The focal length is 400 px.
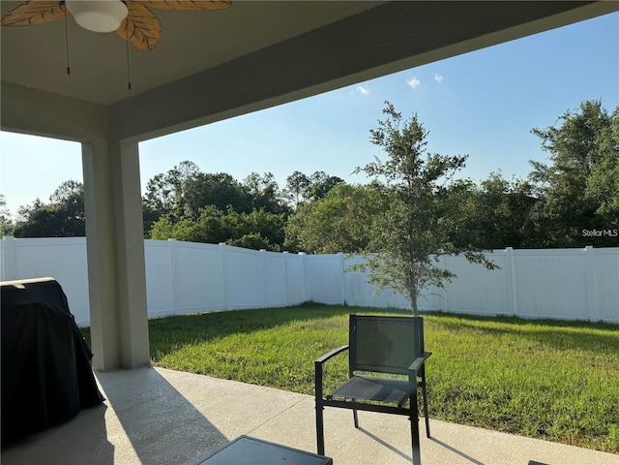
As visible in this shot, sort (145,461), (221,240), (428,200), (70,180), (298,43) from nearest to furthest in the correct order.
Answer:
1. (145,461)
2. (298,43)
3. (428,200)
4. (70,180)
5. (221,240)

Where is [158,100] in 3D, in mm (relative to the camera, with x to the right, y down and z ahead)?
(-1258, -1097, 3342)

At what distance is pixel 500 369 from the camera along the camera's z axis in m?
3.09

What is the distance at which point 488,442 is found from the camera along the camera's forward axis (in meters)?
2.14

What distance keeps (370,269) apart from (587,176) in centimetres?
196

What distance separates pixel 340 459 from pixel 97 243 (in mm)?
2851

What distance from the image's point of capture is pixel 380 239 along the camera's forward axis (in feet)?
12.5

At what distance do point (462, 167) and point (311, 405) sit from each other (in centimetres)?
233

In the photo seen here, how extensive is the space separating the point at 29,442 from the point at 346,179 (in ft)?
10.6

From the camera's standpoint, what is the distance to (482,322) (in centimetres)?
355

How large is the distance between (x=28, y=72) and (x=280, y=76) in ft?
6.17

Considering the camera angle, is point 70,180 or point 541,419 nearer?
point 541,419

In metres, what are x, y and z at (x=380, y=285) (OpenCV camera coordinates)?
(0.71, 0.52, 4.00)

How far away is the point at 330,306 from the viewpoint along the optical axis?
4.68 meters

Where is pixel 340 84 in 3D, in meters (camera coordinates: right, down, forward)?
(0.19, -0.90, 2.46)

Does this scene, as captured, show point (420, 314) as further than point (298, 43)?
Yes

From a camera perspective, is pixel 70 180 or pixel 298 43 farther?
pixel 70 180

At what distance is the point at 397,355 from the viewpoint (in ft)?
7.45

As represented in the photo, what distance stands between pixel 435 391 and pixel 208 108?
263 cm

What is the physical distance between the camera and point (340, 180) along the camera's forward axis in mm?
4328

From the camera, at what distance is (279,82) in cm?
260

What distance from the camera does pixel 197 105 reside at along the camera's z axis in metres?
3.06

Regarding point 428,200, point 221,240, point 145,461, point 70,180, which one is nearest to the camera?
point 145,461
